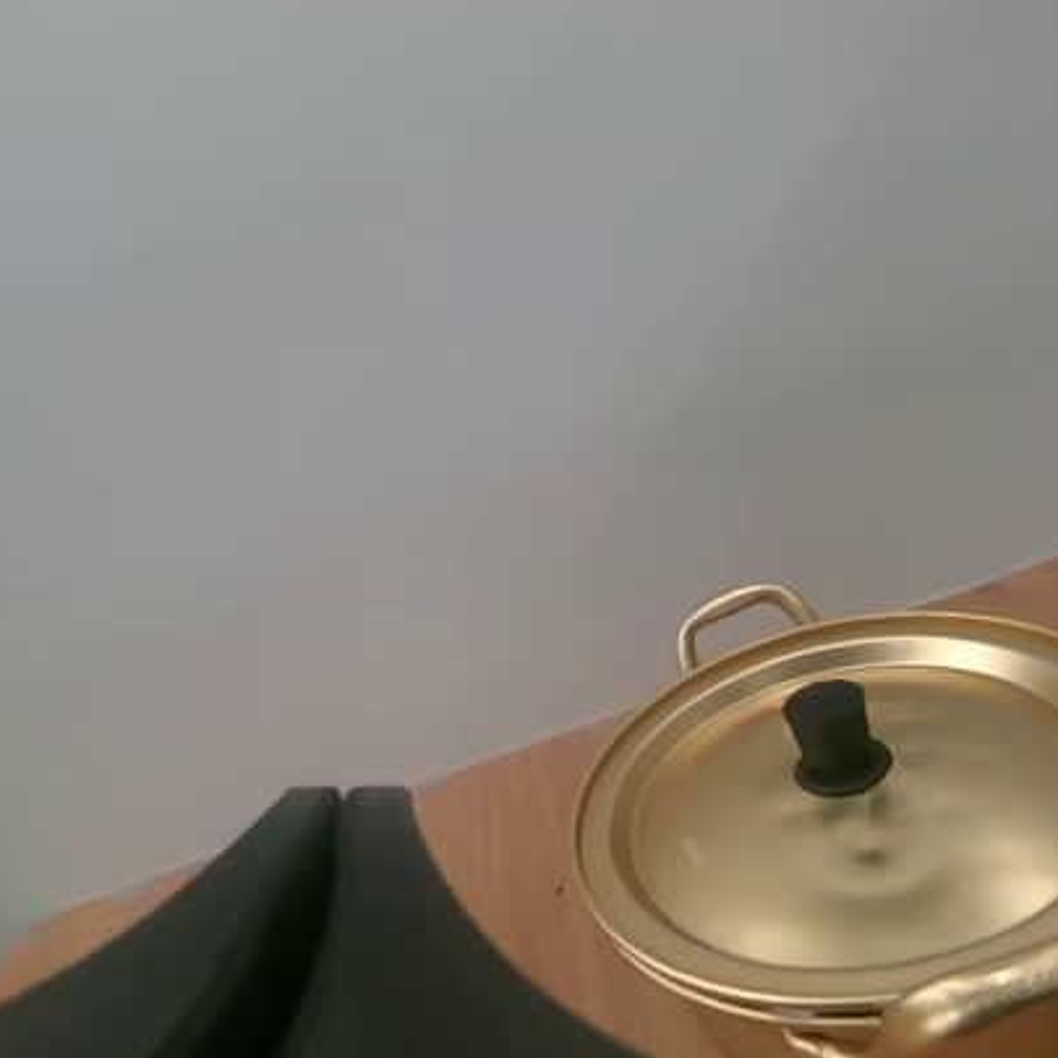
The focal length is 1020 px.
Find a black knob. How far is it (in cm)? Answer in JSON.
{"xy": [845, 761], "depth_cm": 28.7}
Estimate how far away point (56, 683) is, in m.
0.51
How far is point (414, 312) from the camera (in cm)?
44.2
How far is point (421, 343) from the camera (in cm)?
44.8
